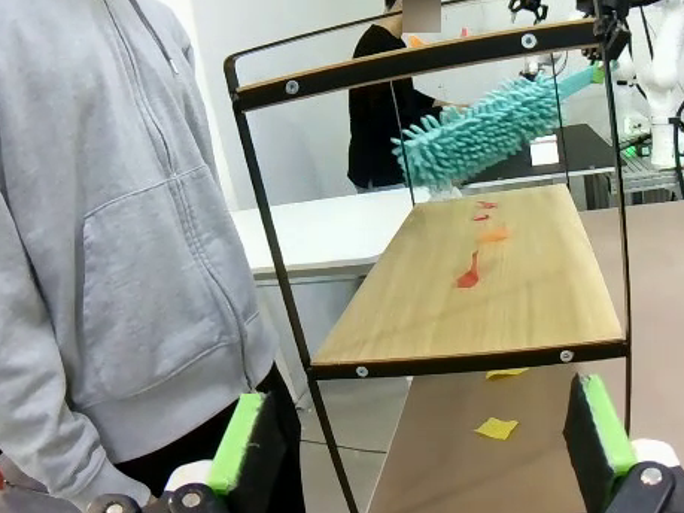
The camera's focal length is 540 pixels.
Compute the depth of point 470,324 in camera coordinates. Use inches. Around 13.8 inches.
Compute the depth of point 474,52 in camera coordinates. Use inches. Around 10.6 inches.
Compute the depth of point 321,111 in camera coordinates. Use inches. Around 116.4 inches.
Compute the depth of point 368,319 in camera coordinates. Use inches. Around 15.4 inches.
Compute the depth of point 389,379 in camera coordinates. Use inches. Around 88.5 inches.
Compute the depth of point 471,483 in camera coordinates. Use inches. Around 16.3 inches.
